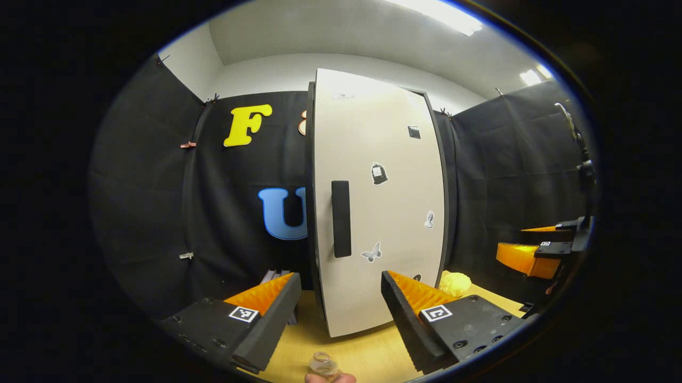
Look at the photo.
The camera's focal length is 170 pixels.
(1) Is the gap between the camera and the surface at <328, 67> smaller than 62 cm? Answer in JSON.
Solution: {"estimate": false}
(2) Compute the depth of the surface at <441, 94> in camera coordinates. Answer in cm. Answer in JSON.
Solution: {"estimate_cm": 110}
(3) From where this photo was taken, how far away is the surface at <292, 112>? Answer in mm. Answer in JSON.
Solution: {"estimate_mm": 881}
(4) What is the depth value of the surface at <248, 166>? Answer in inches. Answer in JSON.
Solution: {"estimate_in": 32}
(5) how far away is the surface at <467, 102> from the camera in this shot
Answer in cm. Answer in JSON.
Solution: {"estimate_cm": 111}
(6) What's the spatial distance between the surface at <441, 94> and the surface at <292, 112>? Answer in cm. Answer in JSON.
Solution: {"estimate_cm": 132}
